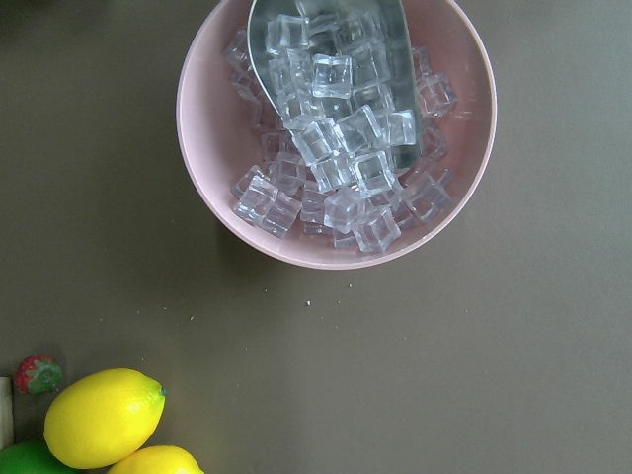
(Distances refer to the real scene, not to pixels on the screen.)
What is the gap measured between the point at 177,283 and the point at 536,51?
35.7 cm

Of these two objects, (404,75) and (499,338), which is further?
(499,338)

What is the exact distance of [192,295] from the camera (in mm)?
384

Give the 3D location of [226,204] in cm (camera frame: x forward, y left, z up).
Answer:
(31.2, 6.2, 2.1)

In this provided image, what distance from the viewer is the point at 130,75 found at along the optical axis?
390mm

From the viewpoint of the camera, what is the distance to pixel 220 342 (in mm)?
382

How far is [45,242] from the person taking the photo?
0.389m

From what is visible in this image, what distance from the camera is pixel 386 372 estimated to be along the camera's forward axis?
377 millimetres

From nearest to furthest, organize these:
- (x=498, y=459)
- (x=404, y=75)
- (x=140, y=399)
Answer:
(x=404, y=75) < (x=140, y=399) < (x=498, y=459)

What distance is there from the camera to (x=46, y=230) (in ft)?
1.278

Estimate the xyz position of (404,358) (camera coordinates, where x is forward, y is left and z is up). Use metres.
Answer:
(0.377, -0.072, -0.102)

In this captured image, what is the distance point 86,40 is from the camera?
1.286 feet

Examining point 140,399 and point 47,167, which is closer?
point 140,399

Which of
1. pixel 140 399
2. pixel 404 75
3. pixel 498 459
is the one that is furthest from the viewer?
pixel 498 459

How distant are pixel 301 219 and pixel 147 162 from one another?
0.501ft

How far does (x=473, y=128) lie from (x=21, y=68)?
1.241 feet

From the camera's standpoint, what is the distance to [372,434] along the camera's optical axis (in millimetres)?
376

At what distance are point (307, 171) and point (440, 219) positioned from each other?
0.097 m

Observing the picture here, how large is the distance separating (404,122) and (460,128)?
5.3 cm

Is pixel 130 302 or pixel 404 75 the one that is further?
pixel 130 302

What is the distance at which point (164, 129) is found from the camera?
388 millimetres

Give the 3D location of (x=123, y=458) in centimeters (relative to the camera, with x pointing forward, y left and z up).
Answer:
(34.4, 14.6, -16.8)

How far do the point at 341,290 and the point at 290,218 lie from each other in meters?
0.090
